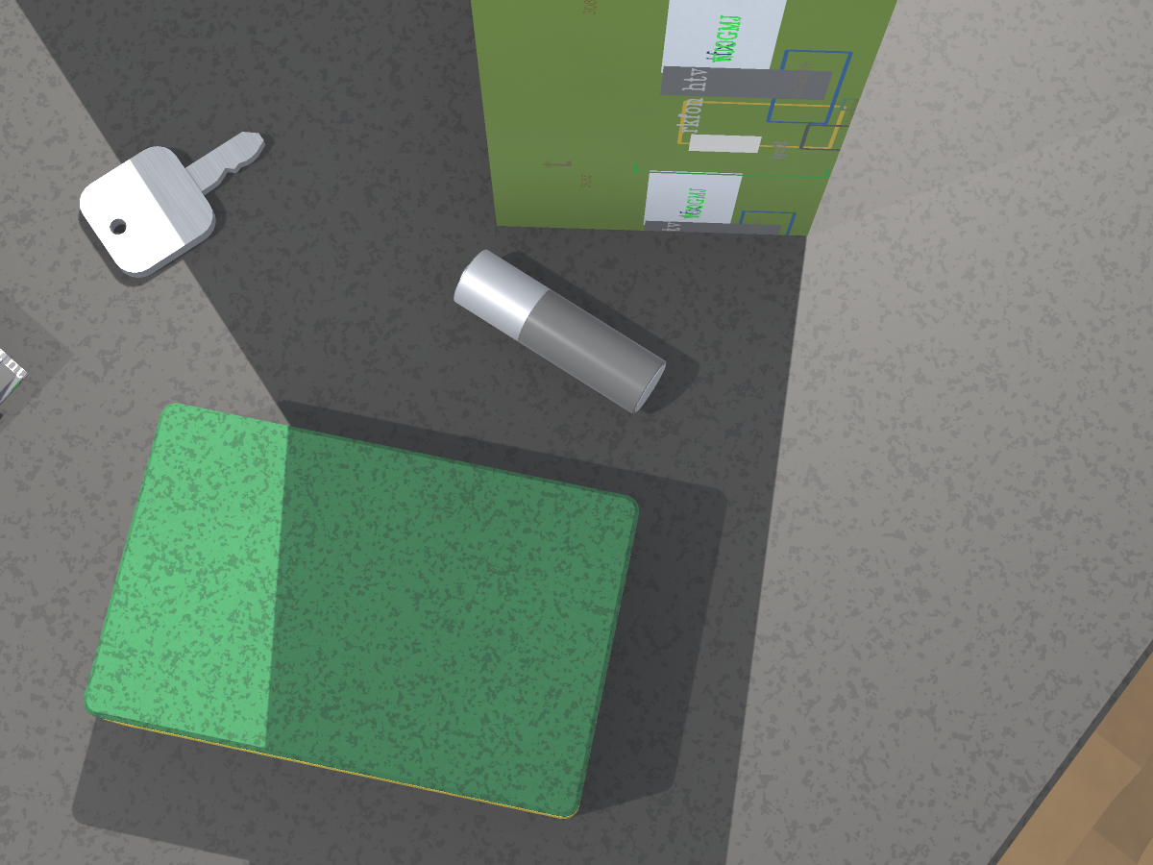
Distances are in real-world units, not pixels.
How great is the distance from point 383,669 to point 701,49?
143 mm

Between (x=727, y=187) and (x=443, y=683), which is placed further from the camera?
(x=727, y=187)

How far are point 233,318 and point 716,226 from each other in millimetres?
116

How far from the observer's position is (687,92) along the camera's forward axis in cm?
34.6

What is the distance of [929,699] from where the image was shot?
398 millimetres

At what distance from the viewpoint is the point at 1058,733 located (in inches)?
15.62

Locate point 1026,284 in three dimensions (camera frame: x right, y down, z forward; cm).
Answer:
(10.7, -3.5, 42.1)

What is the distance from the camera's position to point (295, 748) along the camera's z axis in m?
0.367

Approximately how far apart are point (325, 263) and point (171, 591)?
0.091 m

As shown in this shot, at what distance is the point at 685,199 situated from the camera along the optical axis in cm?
40.2

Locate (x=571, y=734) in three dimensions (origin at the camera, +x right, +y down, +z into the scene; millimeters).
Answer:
(-1, 63, 368)

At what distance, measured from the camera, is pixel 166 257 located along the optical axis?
418 mm

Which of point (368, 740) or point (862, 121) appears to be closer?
point (368, 740)

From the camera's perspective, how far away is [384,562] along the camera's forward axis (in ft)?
1.234

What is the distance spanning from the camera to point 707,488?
40.9cm

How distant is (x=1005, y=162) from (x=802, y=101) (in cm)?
9.9

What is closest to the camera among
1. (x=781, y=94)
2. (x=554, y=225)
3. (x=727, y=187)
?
(x=781, y=94)
